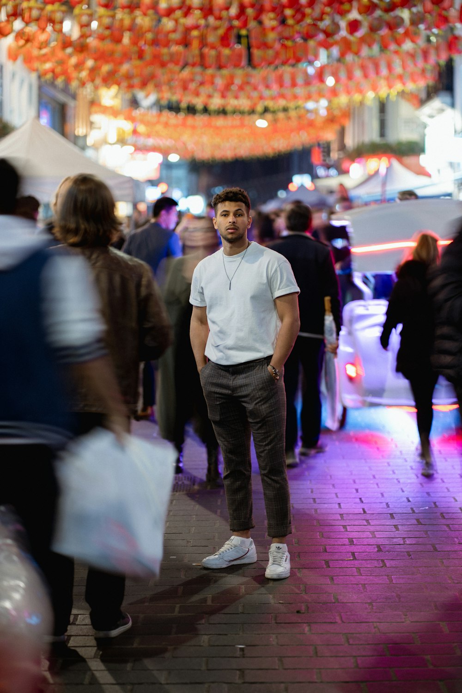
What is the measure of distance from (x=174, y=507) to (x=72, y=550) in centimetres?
371

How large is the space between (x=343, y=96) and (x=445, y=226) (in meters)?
14.3

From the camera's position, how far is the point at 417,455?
788 centimetres

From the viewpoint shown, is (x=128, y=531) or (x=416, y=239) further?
(x=416, y=239)

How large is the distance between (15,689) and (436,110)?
30.8 metres

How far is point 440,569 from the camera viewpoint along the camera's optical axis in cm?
495

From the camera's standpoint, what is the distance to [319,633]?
411cm

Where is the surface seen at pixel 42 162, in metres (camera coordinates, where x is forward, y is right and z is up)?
(11.11, -2.55, 2.48)

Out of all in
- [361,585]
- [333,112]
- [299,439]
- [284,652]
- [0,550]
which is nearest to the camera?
[0,550]

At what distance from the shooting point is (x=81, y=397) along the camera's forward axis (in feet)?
12.1

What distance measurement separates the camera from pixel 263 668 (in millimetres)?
3758

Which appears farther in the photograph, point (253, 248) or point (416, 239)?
point (416, 239)

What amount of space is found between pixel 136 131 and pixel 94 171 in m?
20.0

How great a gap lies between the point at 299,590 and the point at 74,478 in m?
2.30

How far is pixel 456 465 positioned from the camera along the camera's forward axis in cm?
750

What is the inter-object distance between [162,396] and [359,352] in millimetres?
2511

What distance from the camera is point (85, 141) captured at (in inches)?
1187

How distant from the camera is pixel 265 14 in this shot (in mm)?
12352

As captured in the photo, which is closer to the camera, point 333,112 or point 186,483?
point 186,483

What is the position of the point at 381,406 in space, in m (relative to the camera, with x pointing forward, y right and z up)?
(9.12, 1.67, -0.66)

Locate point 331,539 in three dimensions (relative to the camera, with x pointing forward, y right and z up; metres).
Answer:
(5.55, 0.68, -1.30)

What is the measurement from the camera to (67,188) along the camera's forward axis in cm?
401

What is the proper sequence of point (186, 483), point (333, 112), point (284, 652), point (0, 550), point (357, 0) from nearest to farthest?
point (0, 550)
point (284, 652)
point (186, 483)
point (357, 0)
point (333, 112)
